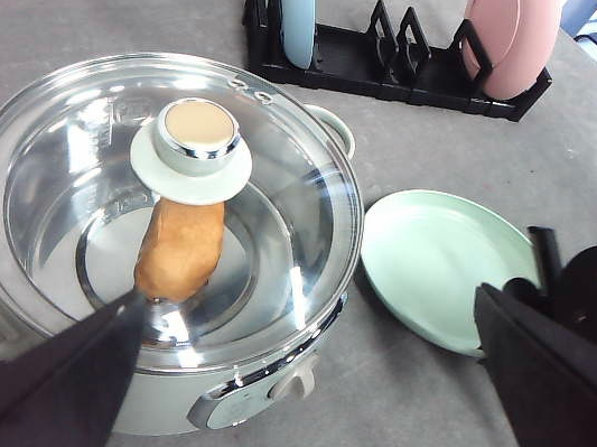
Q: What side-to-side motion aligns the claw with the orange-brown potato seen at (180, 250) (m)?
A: Left 0.09 m.
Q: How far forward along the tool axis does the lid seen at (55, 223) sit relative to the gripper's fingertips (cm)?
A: 24 cm.
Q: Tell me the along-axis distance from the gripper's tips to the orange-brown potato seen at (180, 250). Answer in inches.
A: 8 in.
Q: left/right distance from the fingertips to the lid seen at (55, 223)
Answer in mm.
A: Left 190 mm.
